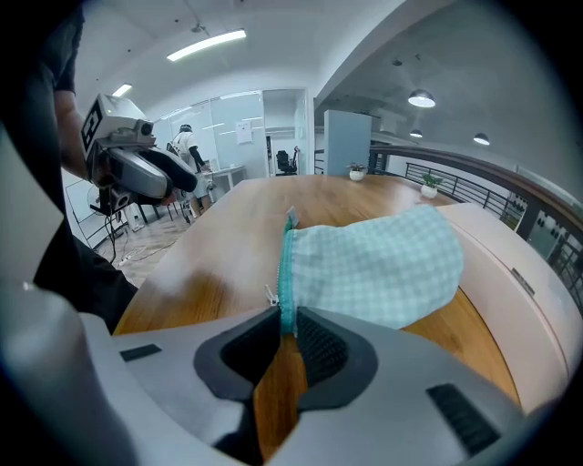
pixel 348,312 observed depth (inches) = 4.2
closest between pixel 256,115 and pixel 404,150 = pixel 404,150
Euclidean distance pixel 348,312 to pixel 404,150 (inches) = 47.0
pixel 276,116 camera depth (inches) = 152.6
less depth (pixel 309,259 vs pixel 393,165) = pixel 309,259
